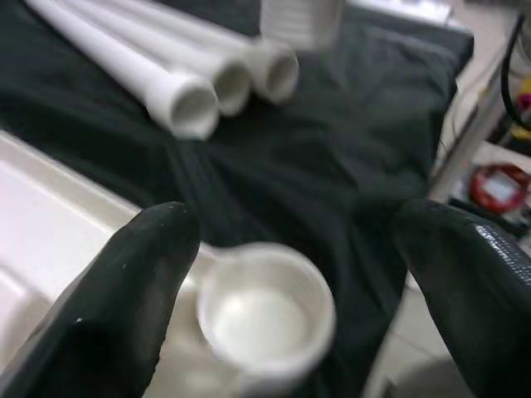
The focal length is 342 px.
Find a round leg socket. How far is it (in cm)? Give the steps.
Position in the image: (265, 318)
Edges: (212, 347), (323, 279)
Span in pixels = √((323 − 212)² + (347 − 279)²) = 130 px
True span ≈ 5.9 cm
Depth = focal length × true span ÷ span in pixels = 342 × 5.9 ÷ 130 = 15.5 cm
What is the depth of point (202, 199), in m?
0.239
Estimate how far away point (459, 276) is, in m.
0.072
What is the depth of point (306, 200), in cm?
24.6
